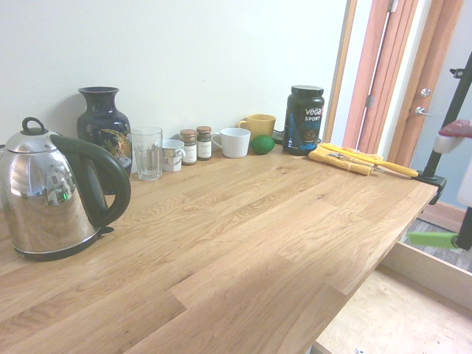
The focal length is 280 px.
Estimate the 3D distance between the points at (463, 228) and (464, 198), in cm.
11.0
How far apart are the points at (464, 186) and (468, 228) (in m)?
0.118
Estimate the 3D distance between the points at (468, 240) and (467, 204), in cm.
11.7
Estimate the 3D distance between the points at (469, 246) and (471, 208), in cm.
6.6
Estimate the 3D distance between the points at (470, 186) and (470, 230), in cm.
12.0
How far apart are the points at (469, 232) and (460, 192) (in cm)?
11.8
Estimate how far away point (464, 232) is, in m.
0.420
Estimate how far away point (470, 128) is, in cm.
38.5
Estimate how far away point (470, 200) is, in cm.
33.9
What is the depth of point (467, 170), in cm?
33.6
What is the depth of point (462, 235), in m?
0.425
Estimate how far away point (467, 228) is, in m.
0.416
